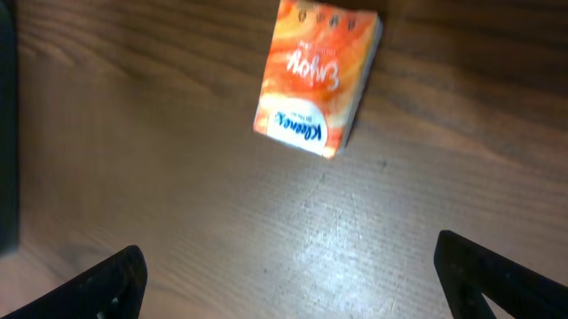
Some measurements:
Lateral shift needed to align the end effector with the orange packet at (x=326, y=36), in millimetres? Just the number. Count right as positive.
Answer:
22
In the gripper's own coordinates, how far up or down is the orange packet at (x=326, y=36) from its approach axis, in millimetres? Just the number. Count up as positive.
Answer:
67
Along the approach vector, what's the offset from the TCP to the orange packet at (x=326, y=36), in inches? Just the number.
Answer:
3.2
